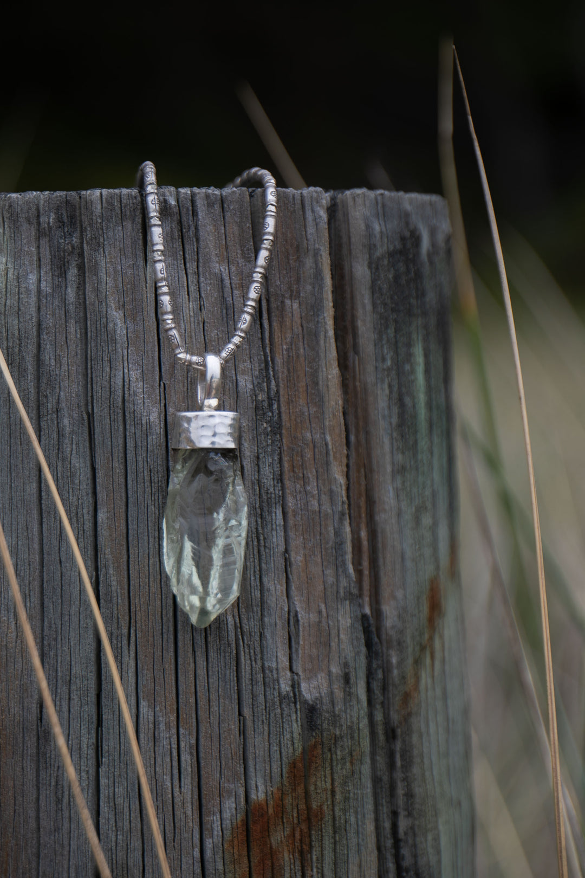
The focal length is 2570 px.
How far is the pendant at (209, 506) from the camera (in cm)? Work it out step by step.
Edge pixels: (206, 353), (204, 627)
Physical size ≈ 6.3 cm
Size in pixels = √((206 − 204)² + (627 − 353)²) = 274 px
Depth = focal length × physical size / size in pixels = 2570 × 6.3 / 274 = 59.1 cm
